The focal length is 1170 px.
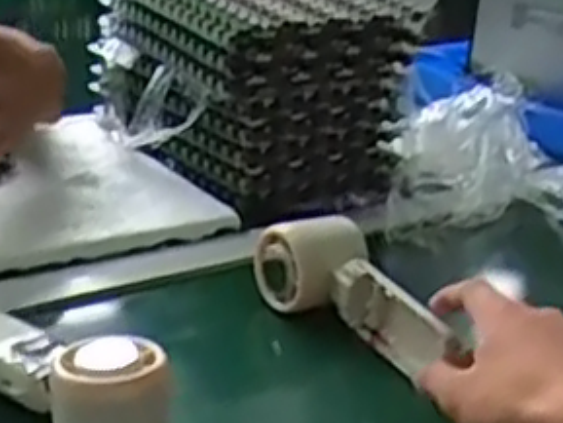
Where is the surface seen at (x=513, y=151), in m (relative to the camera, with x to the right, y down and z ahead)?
(0.191, -0.050, 0.959)

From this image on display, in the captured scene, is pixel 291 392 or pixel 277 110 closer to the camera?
pixel 291 392

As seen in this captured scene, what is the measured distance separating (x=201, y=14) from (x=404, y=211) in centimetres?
21.2

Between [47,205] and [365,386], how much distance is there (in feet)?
0.959

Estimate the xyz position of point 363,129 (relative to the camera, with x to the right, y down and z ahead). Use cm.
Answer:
(6.8, -6.7, 96.3)

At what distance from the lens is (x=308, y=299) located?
731mm

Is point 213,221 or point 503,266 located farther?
point 503,266

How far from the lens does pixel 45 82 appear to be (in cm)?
82.4

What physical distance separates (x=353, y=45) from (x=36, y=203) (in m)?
0.266

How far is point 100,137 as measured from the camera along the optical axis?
99.8 cm

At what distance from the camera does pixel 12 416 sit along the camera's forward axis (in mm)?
612

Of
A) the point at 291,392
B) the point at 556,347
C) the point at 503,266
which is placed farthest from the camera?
the point at 503,266

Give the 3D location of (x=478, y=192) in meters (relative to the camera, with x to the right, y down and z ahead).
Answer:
(0.157, -0.016, 0.929)

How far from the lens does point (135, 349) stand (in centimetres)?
58.7

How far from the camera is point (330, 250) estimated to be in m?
0.735

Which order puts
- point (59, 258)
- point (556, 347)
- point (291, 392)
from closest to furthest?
point (556, 347) < point (291, 392) < point (59, 258)

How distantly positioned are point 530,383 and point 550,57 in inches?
26.56

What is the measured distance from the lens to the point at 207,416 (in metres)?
0.720

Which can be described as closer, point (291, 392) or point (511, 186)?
point (291, 392)

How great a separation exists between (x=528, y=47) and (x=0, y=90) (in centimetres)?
55.7

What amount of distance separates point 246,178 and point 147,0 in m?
0.169

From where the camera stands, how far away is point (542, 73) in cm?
115.8

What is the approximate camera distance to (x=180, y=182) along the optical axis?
924mm
